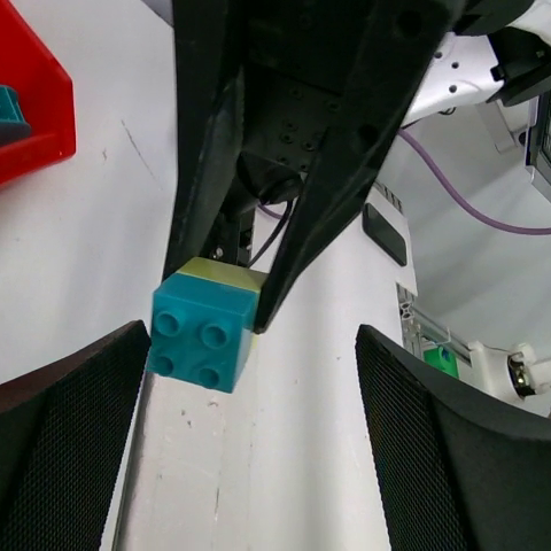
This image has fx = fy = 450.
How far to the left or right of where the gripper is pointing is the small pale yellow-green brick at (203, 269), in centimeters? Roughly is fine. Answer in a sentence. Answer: The side offset from the fingertips to the small pale yellow-green brick at (203, 269) works out to 2 centimeters left.
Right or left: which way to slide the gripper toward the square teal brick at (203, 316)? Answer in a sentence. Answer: With the gripper as reference, the square teal brick at (203, 316) sits to the left.
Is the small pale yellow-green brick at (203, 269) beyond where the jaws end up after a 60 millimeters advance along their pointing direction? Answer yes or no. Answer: No
